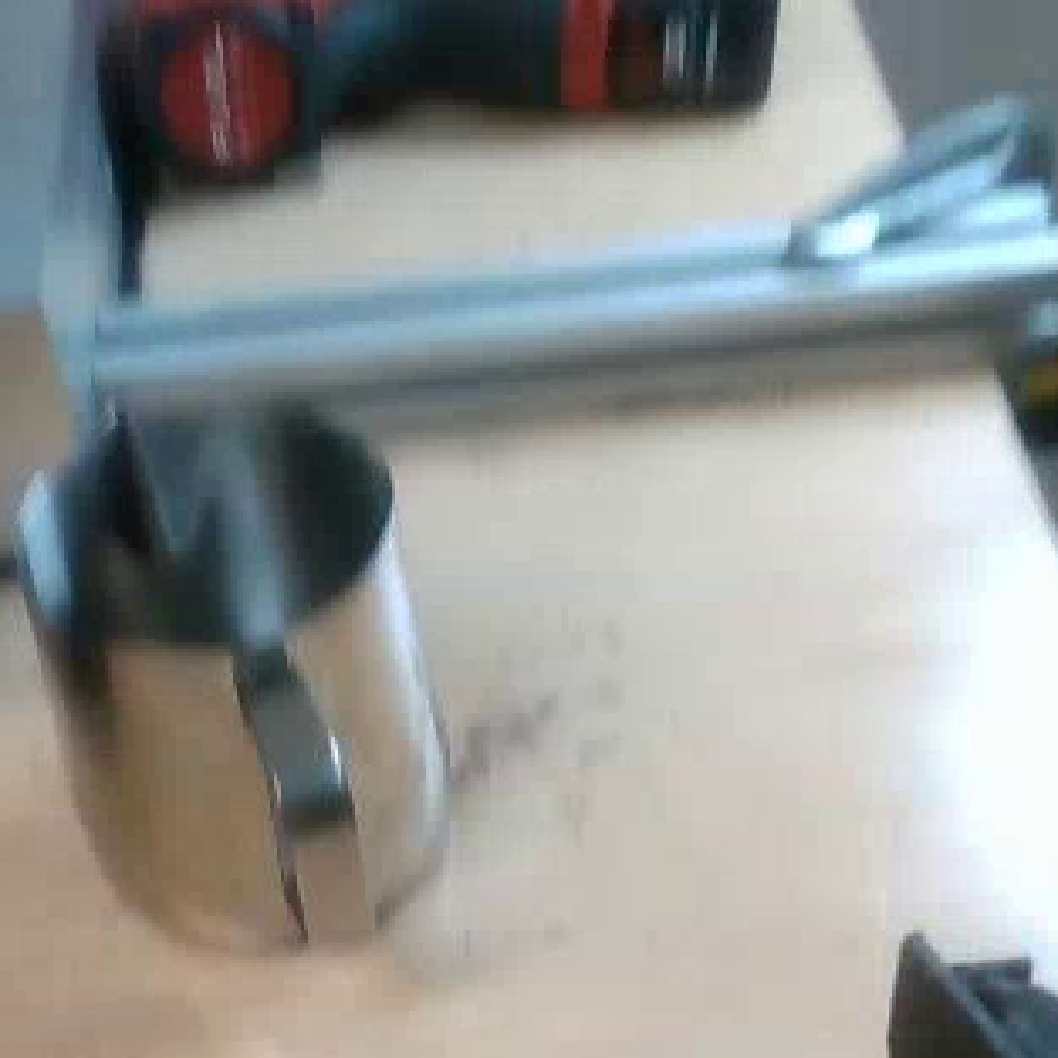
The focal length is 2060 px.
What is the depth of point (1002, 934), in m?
0.401
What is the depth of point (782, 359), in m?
0.522
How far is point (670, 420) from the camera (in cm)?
52.5
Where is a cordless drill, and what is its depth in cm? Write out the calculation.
Pixel: (275, 32)
Edges: (124, 28), (767, 91)
Apparent size = sqrt((767 - 124)**2 + (91 - 28)**2) = 646 px
Physical size ~ 18.7 cm
Distance from the camera = focal length * physical size / apparent size = 2060 * 18.7 / 646 = 59.6 cm
